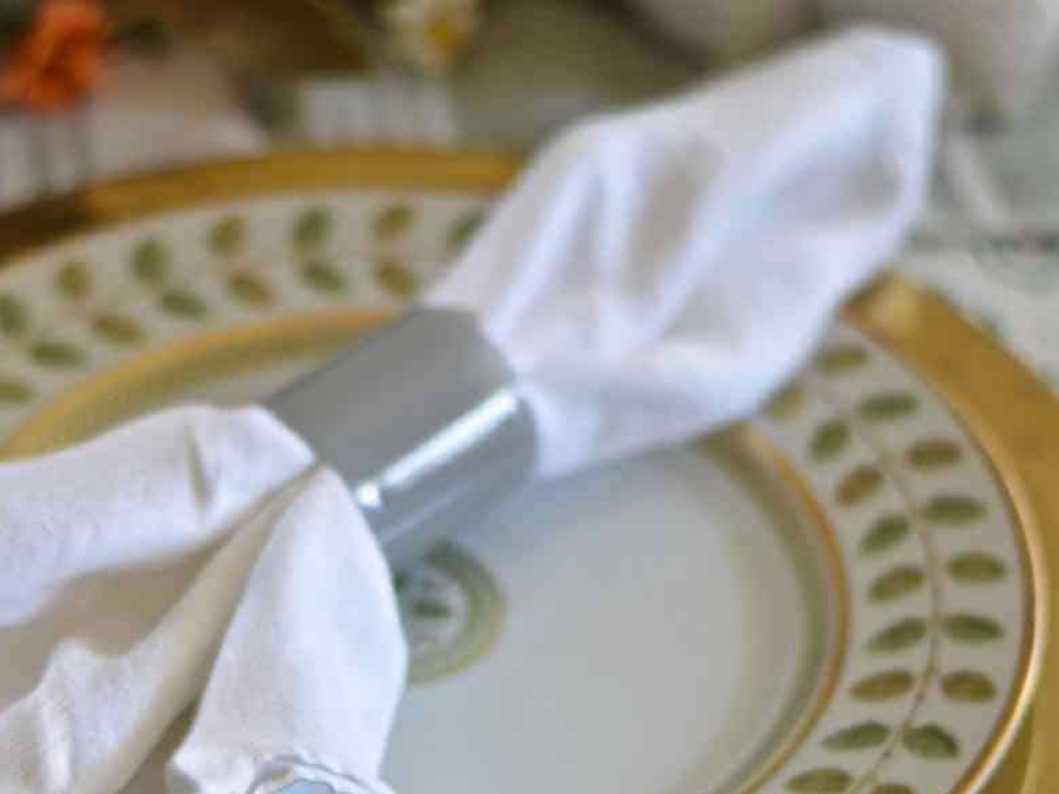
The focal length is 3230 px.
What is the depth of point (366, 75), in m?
0.88
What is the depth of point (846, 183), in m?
0.79
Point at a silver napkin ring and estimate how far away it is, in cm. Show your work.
Position in the image: (416, 426)
Edge pixels: (329, 362), (506, 491)
Span in the image = sqrt((506 - 329)**2 + (491 - 362)**2) = 219 px
Physical span ~ 4.7 cm
Distance from the camera = focal length * physical span / span in the image = 3230 * 4.7 / 219 = 69.3 cm
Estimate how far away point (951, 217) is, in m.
0.84
